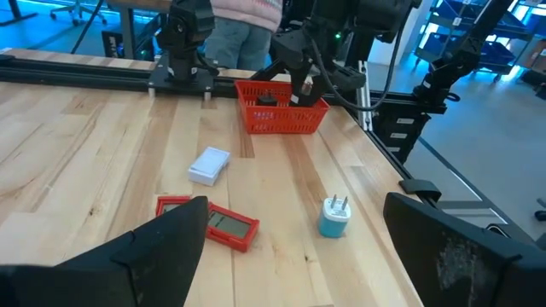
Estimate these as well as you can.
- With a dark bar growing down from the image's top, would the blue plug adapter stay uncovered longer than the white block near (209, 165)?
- Yes.
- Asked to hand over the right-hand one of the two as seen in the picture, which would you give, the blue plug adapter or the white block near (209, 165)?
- The blue plug adapter.
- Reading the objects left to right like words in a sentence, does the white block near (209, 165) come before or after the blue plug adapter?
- Before.
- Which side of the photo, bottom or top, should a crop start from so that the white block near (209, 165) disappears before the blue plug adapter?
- Top.
